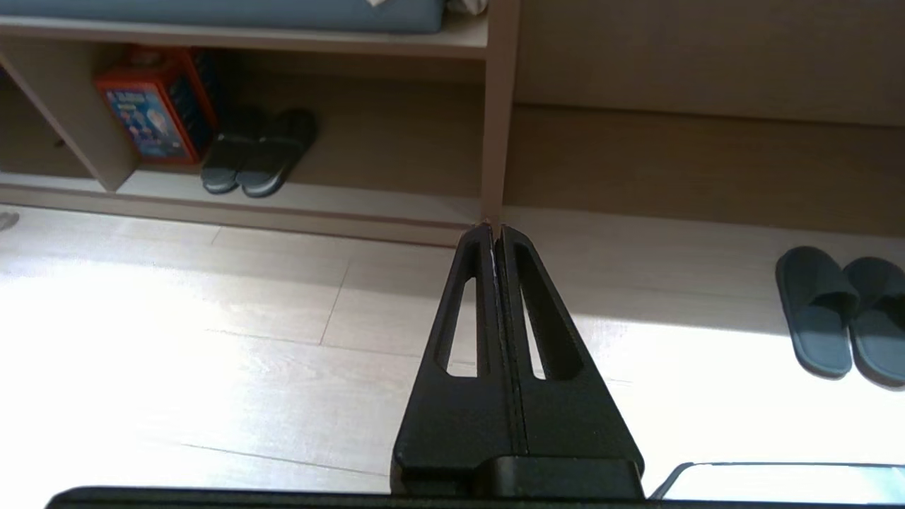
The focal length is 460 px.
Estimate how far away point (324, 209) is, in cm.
93.2
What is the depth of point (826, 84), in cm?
109.4
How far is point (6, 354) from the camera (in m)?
0.820
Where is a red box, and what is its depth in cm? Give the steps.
Pixel: (146, 89)
Edges: (126, 130), (193, 87)
Span in pixels = sqrt((193 - 126)**2 + (130 - 87)**2) = 80 px
Physical span ~ 16.4 cm
Distance from the camera = focal length * physical span / span in pixels = 460 * 16.4 / 80 = 94.3 cm
